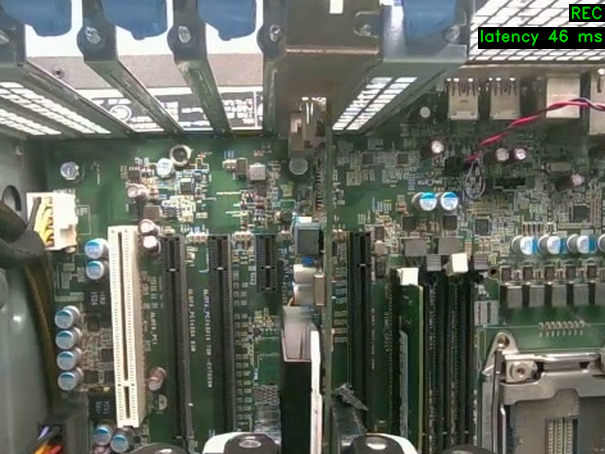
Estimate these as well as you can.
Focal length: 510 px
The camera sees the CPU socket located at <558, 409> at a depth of 0.235 metres.
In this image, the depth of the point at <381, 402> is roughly 0.228 metres.
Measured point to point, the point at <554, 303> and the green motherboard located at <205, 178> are 0.167 metres apart.
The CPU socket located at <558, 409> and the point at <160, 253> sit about 0.196 metres from each other.
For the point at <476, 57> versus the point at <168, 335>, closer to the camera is the point at <476, 57>.
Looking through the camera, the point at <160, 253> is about 0.217 metres away.
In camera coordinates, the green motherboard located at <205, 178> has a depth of 0.223 metres.
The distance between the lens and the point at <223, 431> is 0.222 metres.
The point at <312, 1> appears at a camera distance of 0.110 metres.
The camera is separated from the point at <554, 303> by 0.232 metres.
